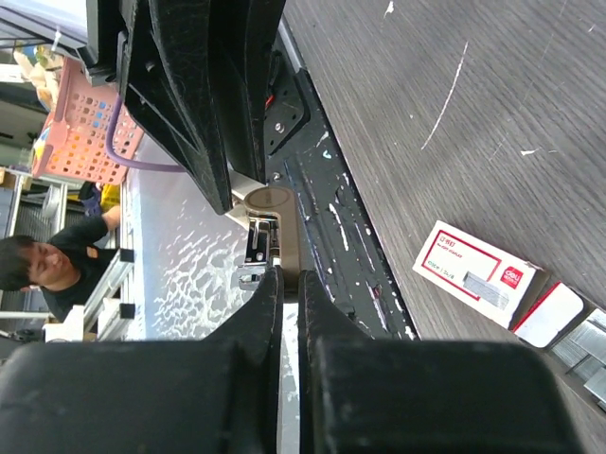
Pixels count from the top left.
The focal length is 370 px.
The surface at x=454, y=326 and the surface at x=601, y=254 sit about 3.4 in from each other.
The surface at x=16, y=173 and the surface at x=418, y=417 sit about 175.5 in from each other.
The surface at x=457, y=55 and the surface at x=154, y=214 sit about 22.1 in from each other.
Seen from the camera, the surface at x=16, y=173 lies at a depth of 138.8 in.
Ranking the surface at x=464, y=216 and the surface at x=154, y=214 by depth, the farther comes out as the surface at x=154, y=214.
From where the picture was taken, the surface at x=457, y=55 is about 10.4 in away.
